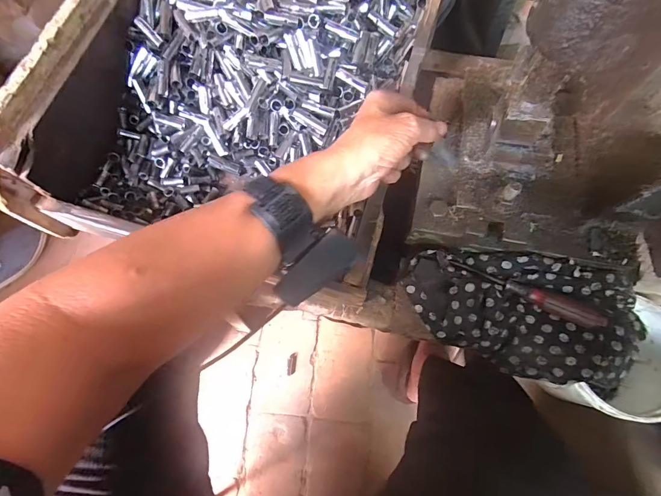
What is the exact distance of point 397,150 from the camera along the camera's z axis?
0.937ft

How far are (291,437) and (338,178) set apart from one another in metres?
0.590

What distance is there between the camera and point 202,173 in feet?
1.391

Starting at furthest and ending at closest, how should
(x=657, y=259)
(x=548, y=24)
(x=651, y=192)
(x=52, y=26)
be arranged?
(x=657, y=259)
(x=52, y=26)
(x=651, y=192)
(x=548, y=24)

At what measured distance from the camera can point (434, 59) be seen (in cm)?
50.8

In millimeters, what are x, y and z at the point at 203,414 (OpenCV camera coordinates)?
(-244, 321, 683)

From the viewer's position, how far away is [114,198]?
1.294ft

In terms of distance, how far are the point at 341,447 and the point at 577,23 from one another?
2.304ft

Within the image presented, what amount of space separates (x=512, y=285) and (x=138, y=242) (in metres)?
0.344

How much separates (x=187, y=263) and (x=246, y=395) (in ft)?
1.846

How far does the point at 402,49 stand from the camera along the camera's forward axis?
41.8 centimetres

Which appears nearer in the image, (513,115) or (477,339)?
(513,115)

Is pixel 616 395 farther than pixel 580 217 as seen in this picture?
Yes

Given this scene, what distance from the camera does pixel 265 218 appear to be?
9.81 inches

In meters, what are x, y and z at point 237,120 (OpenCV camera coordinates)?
(-0.107, -0.147, 0.405)

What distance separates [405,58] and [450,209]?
0.640ft

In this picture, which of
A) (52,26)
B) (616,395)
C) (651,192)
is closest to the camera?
(651,192)

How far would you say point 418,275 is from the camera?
0.381 metres

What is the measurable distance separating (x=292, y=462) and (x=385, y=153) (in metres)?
0.626

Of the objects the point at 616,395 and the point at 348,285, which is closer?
the point at 348,285

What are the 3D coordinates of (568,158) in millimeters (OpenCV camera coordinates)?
(249, -93, 370)

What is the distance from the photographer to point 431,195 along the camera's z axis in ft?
1.268

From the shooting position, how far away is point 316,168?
272mm
